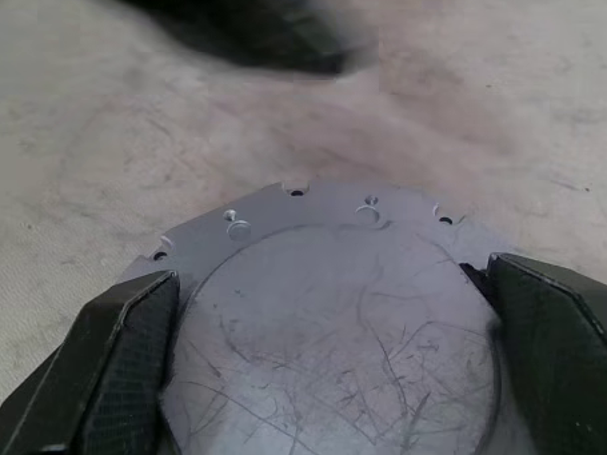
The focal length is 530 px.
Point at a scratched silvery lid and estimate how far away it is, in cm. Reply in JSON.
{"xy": [330, 398], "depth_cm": 8.6}
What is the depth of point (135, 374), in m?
0.077
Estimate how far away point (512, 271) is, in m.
0.092
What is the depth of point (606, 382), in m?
0.064
